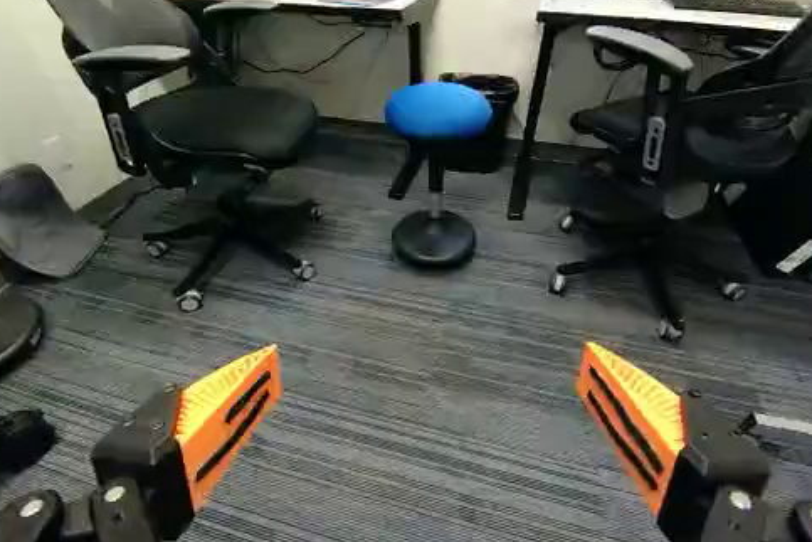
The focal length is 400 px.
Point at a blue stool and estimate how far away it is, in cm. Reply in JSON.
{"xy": [432, 113], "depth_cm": 111.0}
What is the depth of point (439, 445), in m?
1.004
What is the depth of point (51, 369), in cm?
115.8
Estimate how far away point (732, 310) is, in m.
1.346
